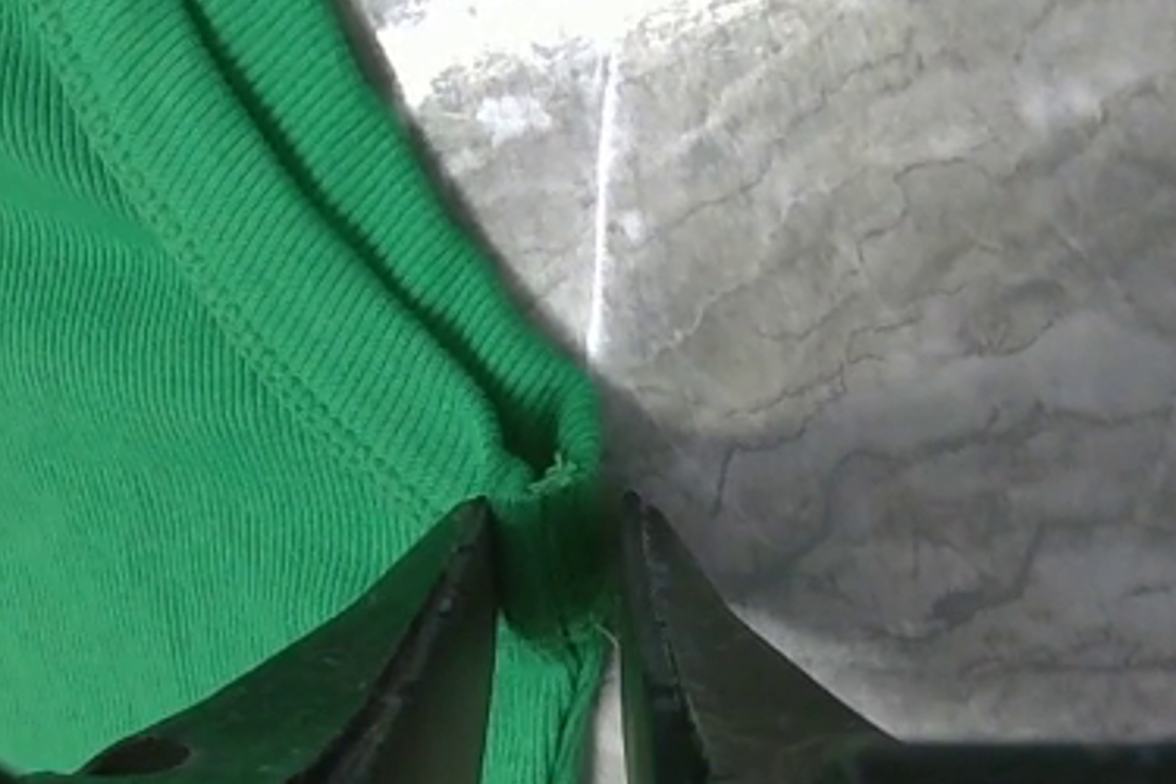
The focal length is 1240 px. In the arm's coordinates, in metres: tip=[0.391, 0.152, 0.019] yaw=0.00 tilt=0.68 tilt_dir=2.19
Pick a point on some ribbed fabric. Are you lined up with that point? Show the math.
Ribbed fabric: at (42, 337)
Spot straight below the gripper: (565, 523)
Gap right in the image ~ -0.088 m
Gap up in the image ~ 0.012 m
Image right, in the arm's axes = (cos(yaw), sin(yaw)) = (cos(0.00), sin(0.00)) = (1.000, 0.000)
Image up, in the arm's axes = (-sin(yaw), cos(yaw)) = (0.000, 1.000)
Move = gap right * image right + gap up * image up = -0.088 * (1.000, 0.000) + 0.012 * (0.000, 1.000) = (-0.088, 0.012) m
Goal = tip + move = (0.391, 0.152) + (-0.088, 0.012) = (0.303, 0.164) m
Distance to move = sqrt((-0.088)**2 + 0.012**2) = 0.089 m
Lined up (within 0.02 m)? 0.089 >= 0.02, so no
